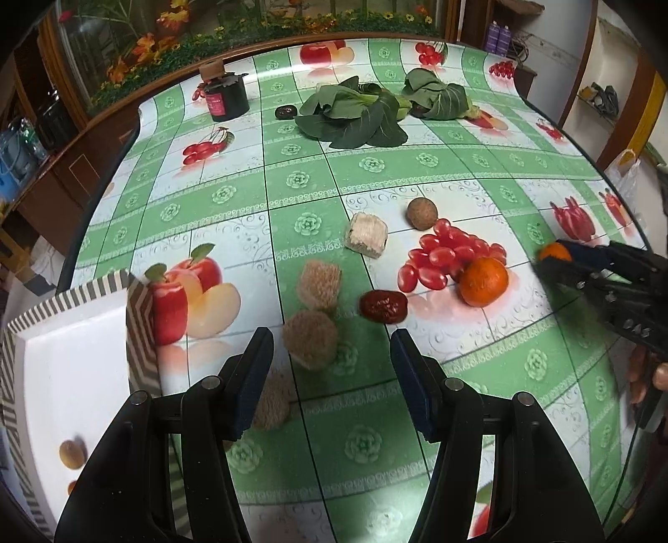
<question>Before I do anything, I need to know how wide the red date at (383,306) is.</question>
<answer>0.019 m</answer>
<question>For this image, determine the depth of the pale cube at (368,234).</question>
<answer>0.154 m</answer>
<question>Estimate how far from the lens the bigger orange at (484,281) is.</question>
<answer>0.129 m</answer>
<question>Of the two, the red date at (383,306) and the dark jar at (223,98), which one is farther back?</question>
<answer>the dark jar</answer>
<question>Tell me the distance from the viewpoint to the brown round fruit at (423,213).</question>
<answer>0.166 m</answer>
